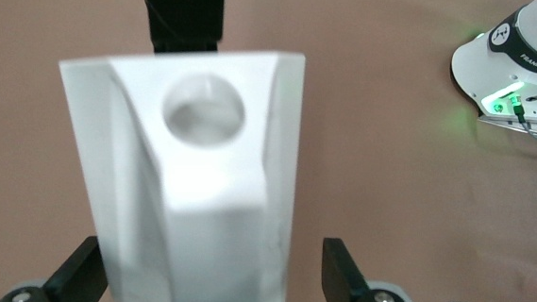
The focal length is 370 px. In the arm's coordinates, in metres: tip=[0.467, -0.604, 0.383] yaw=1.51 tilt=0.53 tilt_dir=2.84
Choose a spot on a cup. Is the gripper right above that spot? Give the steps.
Cup: at (192, 203)
Spot straight below the gripper: (214, 259)
Error right in the image ≈ -0.011 m
Error up in the image ≈ 0.008 m
Image right, in the arm's axes = (cos(yaw), sin(yaw)) = (cos(1.51), sin(1.51)) = (0.061, 0.998)
Image up, in the arm's axes = (-sin(yaw), cos(yaw)) = (-0.998, 0.061)
Move = error right * image right + error up * image up = -0.011 * (0.061, 0.998) + 0.008 * (-0.998, 0.061) = (-0.009, -0.010) m
Target = tip + move = (0.467, -0.604) + (-0.009, -0.010) = (0.458, -0.614) m
Length of the move = sqrt((-0.009)^2 + (-0.010)^2) = 0.013 m
Lined up (within 0.02 m)? 0.013 < 0.02, so yes
